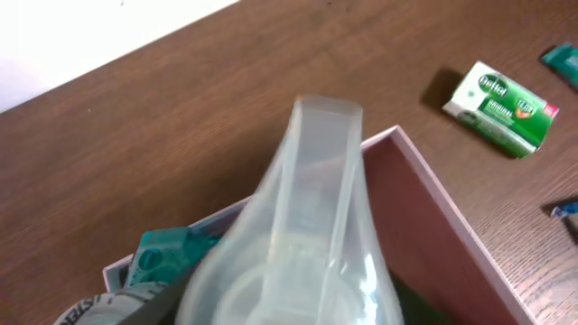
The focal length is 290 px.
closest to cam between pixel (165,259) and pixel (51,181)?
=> Pixel (165,259)
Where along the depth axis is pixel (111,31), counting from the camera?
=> 29.3 cm
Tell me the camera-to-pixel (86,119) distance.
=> 28.5 cm
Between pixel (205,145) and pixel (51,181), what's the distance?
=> 14.1 cm
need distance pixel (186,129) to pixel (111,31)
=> 12.9 cm
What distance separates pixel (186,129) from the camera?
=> 28.3 cm
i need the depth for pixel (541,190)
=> 27.5 cm
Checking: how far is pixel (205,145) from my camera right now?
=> 27.8 cm
